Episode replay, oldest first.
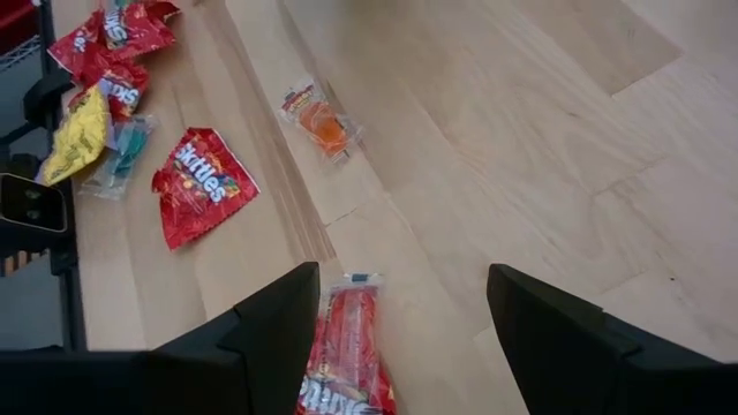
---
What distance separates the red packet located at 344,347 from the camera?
0.194 m
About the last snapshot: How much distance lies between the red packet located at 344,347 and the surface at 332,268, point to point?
0.049 m
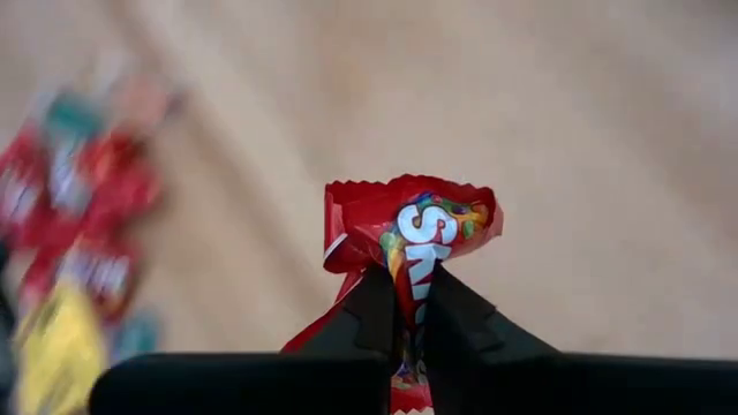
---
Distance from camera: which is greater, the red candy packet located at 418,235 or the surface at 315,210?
The surface at 315,210
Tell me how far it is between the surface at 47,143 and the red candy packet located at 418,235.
0.298 m
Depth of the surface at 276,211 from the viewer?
0.239 m
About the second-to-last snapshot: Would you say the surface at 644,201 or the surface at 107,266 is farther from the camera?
The surface at 107,266
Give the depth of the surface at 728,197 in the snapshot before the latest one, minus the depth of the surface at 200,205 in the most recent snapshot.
-0.066 m
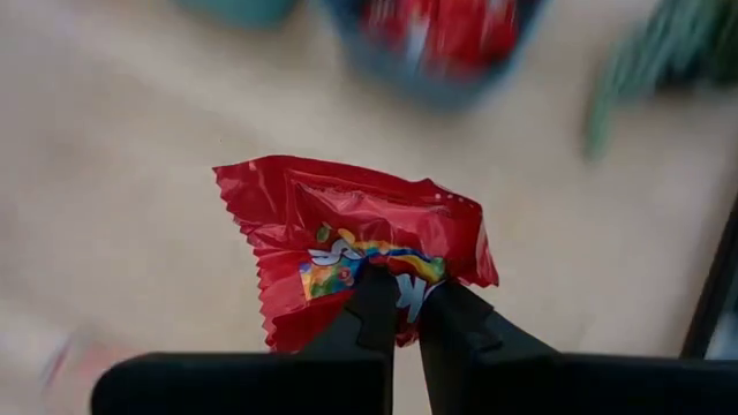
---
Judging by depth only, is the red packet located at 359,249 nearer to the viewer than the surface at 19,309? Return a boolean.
True
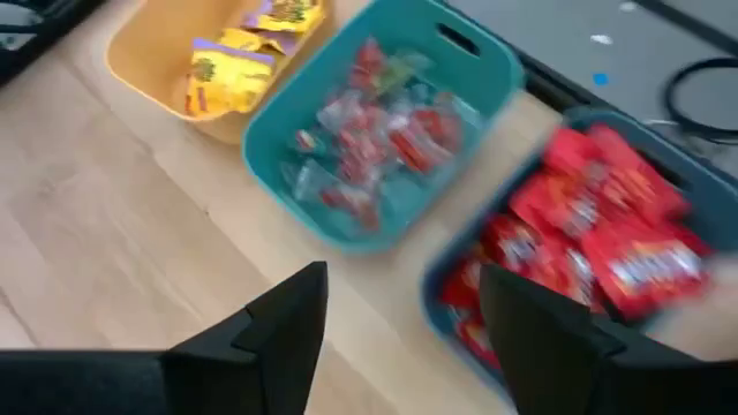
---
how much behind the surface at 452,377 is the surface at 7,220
0.082 m
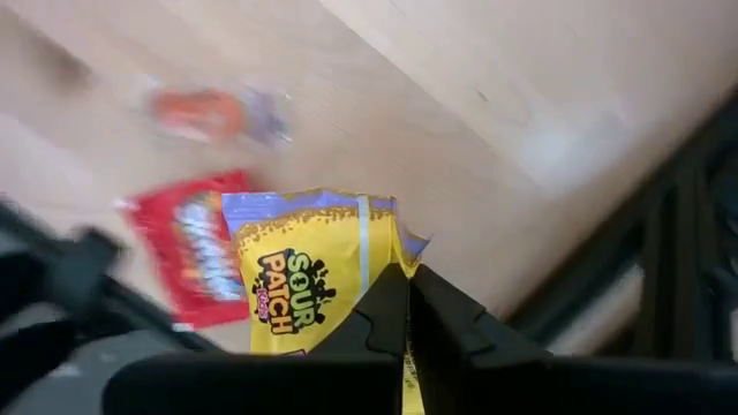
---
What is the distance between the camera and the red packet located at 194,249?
0.192 m
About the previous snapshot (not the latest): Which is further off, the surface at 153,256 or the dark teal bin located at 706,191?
The surface at 153,256
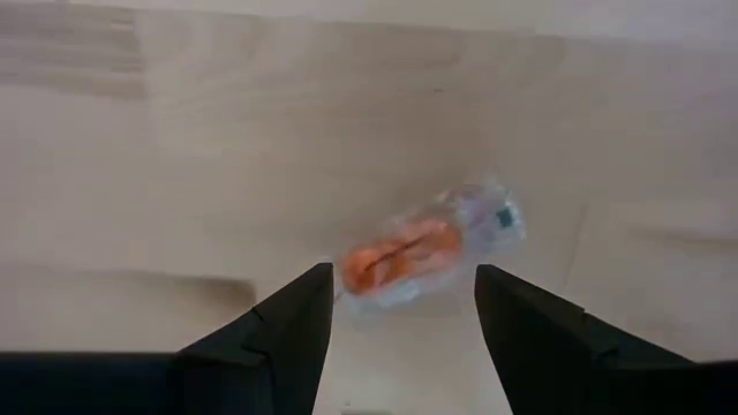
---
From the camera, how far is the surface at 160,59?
0.116 m
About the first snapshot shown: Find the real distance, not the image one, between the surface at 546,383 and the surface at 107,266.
0.299 m
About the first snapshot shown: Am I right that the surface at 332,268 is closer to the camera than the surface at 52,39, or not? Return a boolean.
True
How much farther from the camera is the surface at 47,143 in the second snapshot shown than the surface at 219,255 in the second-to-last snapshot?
0.068 m
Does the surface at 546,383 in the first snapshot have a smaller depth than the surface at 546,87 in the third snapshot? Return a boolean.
True
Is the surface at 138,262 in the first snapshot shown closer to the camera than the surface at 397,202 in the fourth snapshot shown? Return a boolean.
True
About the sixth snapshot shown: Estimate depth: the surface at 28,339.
0.162 m
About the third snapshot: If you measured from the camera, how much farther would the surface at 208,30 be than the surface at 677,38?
0.067 m
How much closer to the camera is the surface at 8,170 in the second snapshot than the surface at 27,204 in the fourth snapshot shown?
0.123 m
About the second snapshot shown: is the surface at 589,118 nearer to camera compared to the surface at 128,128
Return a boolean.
True
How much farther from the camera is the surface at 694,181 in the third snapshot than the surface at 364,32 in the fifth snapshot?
0.114 m
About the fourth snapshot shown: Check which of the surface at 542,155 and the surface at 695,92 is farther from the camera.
The surface at 695,92
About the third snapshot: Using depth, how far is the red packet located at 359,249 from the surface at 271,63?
0.254 m
